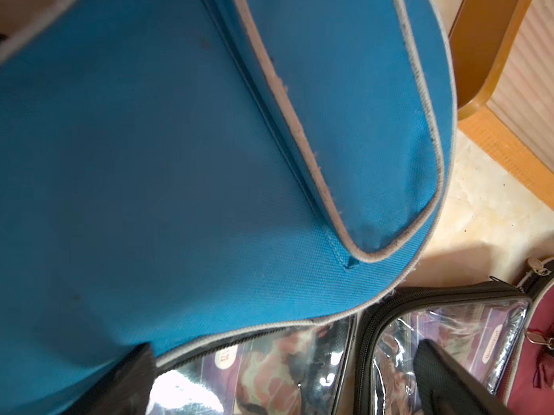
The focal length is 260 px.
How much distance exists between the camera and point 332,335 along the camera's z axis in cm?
19.6

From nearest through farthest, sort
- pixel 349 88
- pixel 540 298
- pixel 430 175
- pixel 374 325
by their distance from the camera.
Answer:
pixel 349 88
pixel 430 175
pixel 374 325
pixel 540 298

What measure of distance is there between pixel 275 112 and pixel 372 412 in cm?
22.6

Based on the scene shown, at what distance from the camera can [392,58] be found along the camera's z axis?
0.114 metres

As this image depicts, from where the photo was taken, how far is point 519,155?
0.670 feet

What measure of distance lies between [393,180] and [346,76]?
0.164ft

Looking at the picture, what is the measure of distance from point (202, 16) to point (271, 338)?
0.170 m

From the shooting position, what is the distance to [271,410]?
0.185 m

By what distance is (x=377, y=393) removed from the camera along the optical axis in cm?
20.5

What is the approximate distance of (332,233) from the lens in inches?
4.56

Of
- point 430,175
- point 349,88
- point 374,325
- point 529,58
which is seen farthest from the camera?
point 529,58

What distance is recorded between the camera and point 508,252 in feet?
0.884

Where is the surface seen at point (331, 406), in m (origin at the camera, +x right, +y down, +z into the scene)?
(0.041, 0.139, 0.198)

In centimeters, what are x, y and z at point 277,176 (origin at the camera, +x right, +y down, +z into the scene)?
(0.0, -1.1, 10.4)

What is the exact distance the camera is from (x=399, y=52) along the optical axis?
11.4 cm

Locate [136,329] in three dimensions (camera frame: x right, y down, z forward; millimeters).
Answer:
(-48, 39, 92)

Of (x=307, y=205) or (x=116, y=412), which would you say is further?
(x=307, y=205)

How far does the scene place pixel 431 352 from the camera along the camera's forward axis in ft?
0.283

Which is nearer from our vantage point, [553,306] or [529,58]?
[529,58]

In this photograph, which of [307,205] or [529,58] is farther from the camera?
[529,58]

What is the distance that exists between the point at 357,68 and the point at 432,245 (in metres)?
0.176

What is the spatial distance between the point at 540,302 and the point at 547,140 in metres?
0.148

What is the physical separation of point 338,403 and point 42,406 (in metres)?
0.195
